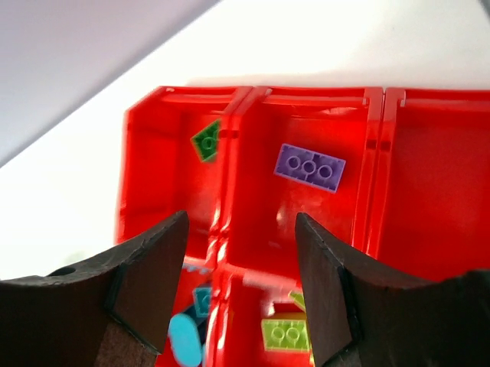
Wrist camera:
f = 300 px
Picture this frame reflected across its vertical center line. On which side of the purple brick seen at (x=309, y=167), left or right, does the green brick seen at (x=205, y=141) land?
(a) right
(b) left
(a) right
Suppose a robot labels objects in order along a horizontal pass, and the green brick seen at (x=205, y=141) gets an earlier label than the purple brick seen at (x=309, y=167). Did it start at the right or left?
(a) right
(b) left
(b) left
